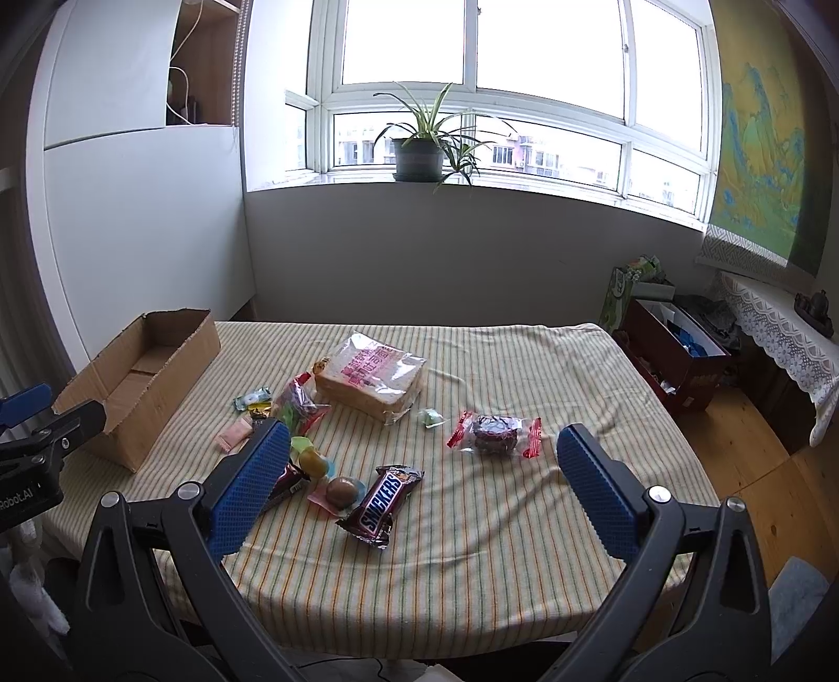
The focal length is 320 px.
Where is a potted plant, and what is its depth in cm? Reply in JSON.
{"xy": [420, 152], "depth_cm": 71.9}
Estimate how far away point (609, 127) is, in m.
1.207
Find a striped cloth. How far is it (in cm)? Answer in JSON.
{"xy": [497, 551], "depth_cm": 19.8}
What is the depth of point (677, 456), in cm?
24.8
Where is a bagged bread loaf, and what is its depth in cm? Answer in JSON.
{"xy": [369, 380], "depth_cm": 32.9}
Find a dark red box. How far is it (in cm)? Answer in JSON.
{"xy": [676, 362], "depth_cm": 57.6}
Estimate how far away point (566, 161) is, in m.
1.362
